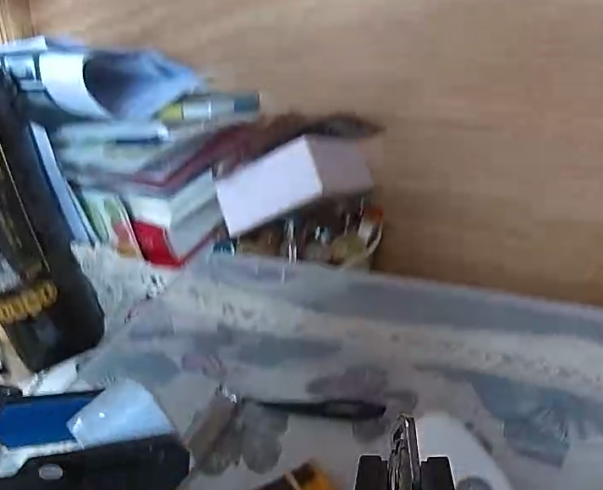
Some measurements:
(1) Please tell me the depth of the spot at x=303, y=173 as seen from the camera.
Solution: 288 mm
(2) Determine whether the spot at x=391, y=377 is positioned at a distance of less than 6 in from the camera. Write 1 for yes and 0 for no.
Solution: 0
